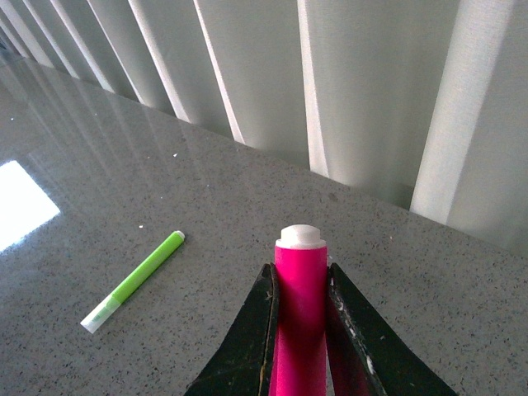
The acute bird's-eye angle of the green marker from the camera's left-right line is 54 deg.
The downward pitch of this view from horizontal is 42 deg.
